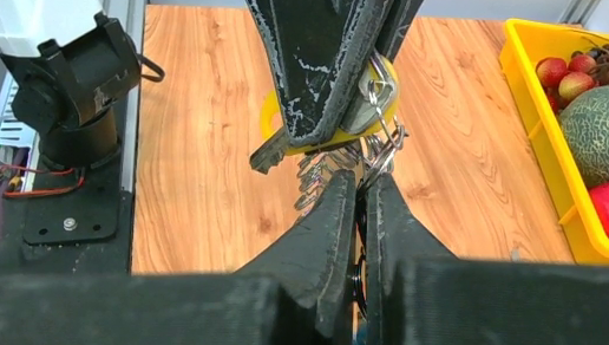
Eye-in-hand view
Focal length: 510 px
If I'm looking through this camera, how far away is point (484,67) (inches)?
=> Approximately 27.4 inches.
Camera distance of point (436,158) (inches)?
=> Roughly 22.6 inches from the viewpoint.
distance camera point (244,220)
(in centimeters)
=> It's about 49.3 centimeters away.
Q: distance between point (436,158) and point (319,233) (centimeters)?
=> I get 49.8 centimeters.
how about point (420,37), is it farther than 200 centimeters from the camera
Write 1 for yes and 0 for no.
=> 0
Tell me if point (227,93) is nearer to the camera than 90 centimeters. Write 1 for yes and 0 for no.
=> 1
